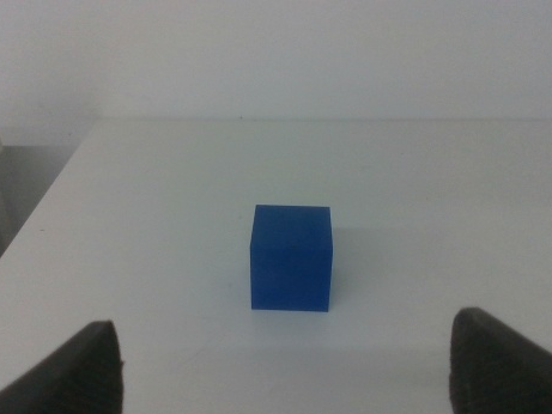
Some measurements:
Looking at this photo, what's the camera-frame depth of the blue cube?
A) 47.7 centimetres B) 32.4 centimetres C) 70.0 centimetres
B
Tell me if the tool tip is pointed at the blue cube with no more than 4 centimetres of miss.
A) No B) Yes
A
